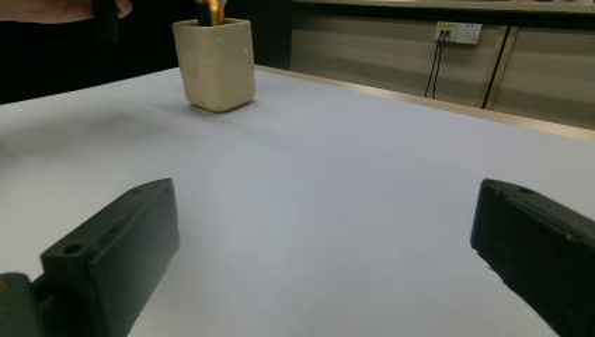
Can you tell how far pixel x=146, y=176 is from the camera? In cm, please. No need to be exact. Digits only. 28
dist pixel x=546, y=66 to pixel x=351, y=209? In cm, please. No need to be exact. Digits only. 138
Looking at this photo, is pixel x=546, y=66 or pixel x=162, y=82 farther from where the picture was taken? pixel x=546, y=66
